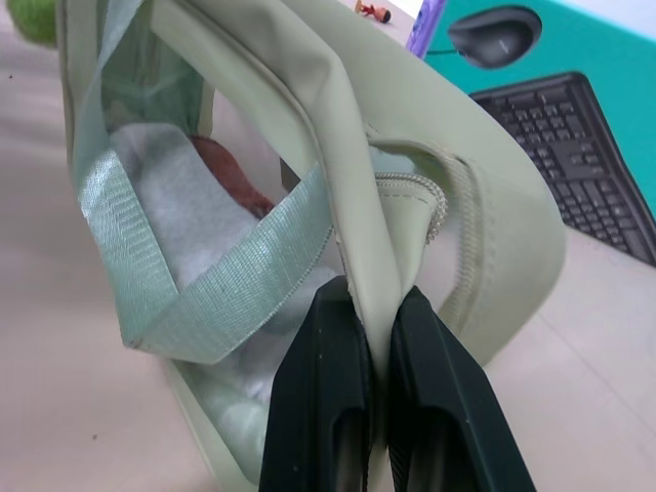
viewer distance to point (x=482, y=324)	0.103 metres
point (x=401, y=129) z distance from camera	0.106 metres
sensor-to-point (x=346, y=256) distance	0.075 metres
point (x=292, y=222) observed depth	0.101 metres
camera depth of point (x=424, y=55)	0.362 metres
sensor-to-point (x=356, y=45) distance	0.121 metres
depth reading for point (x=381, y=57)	0.120 metres
